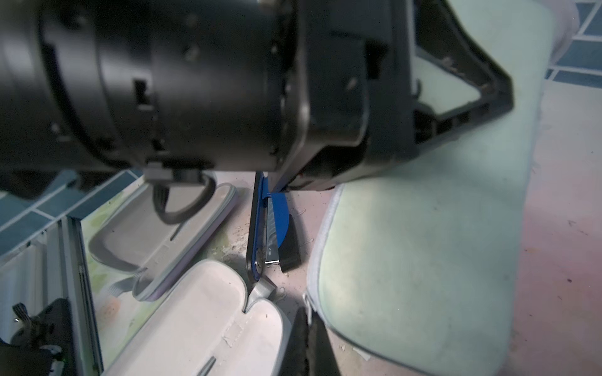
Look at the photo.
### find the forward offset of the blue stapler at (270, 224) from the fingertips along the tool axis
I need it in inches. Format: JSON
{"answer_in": 6.5}

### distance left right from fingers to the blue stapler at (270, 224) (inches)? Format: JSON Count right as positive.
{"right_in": -1.7}

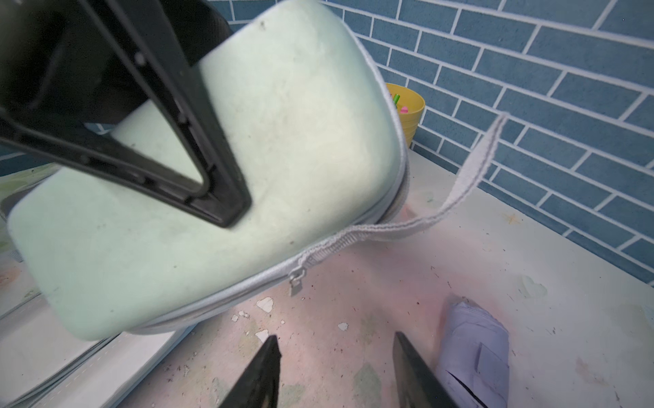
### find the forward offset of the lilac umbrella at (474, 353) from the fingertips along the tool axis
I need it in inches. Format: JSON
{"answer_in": 3.7}

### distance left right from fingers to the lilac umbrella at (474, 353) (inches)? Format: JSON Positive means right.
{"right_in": 6.0}

